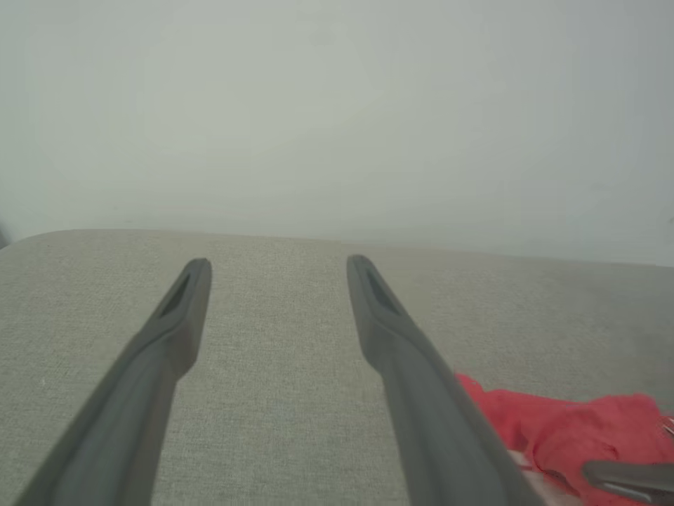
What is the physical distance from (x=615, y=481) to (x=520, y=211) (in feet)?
2.02

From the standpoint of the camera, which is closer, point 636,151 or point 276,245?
point 276,245

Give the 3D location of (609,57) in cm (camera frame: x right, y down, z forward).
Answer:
(43.9, -31.5, 57.8)

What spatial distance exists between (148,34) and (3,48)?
25.9cm

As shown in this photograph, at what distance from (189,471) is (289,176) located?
51.2 cm

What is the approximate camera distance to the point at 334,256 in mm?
444

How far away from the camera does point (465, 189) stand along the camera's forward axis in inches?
26.48

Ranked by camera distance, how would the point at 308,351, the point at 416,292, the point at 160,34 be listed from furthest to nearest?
1. the point at 160,34
2. the point at 416,292
3. the point at 308,351

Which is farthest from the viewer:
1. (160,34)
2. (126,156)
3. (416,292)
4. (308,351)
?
(126,156)

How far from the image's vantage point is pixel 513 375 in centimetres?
30.8

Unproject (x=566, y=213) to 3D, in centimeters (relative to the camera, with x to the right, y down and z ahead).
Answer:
(44.5, -7.8, 71.7)

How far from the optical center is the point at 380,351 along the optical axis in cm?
8.1

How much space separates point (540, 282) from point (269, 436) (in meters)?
0.38

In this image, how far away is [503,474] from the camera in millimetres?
55

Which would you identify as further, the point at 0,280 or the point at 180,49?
the point at 180,49

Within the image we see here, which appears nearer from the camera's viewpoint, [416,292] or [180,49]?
[416,292]

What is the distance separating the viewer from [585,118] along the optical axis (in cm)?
62.4

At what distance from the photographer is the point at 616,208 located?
28.30 inches

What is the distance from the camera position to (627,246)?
0.77 m

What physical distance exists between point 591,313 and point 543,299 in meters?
0.05

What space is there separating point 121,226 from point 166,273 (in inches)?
16.08

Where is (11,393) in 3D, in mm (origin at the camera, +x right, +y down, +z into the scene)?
(-238, 104, 223)

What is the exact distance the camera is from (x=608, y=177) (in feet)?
2.24
